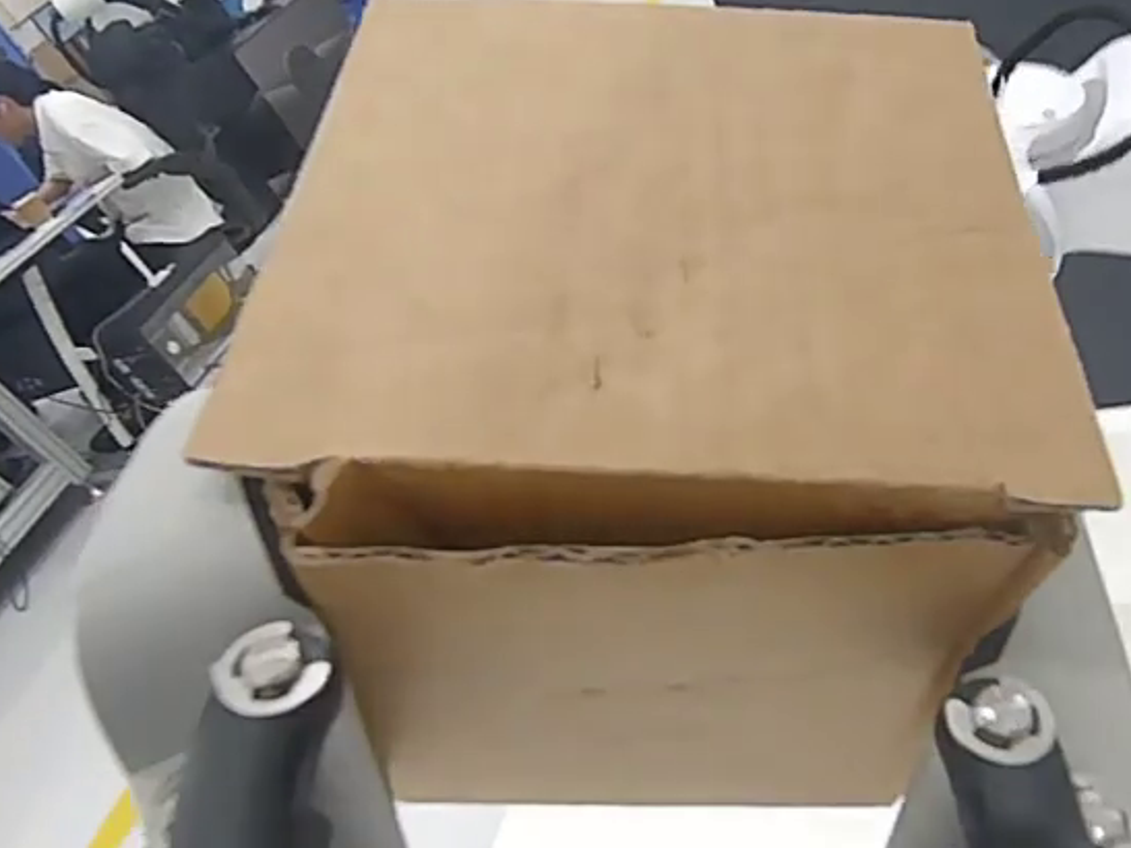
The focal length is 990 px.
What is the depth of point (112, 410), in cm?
315.2
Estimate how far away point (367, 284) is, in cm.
10.1
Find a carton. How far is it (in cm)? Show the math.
Position in the image: (637, 331)
Endpoints: (208, 397), (1093, 407)
Apparent size = sqrt((1093 - 208)^2 + (407 - 397)^2) = 885 px
Real size ≈ 8.4 cm
Depth = focal length * real size / apparent size = 990 * 8.4 / 885 = 9.4 cm
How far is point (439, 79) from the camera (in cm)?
12.3
